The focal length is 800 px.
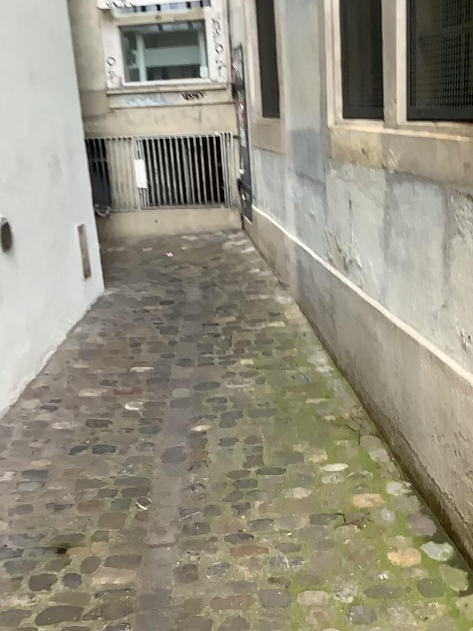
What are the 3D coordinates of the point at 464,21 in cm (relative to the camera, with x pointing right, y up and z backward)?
(58, 75, -204)

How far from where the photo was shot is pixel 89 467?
285 cm

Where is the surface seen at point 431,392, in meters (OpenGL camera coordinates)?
(0.58, -0.23, -2.37)

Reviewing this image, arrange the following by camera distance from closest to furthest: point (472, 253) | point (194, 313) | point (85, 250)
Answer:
point (472, 253), point (194, 313), point (85, 250)

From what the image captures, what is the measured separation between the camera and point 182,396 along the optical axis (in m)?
3.38

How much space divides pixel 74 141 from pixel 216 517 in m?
2.98

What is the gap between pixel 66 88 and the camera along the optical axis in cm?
478

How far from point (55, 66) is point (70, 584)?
314 centimetres

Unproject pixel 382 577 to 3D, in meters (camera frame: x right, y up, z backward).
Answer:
(0.40, -0.71, -2.16)

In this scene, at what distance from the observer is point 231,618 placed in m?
2.06

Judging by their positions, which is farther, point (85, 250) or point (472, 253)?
point (85, 250)

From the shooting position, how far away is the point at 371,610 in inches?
79.9

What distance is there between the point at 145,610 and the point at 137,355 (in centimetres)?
186

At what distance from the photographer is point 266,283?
482cm

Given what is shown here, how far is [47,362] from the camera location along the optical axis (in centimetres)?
383

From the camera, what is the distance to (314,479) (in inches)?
105

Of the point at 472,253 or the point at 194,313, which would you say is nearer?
the point at 472,253

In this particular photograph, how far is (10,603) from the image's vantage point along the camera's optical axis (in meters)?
2.18

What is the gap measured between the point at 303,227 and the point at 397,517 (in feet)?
6.19

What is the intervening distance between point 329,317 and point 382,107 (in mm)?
1159

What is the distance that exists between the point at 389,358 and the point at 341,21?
1.40m

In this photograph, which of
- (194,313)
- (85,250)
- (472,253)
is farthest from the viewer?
(85,250)
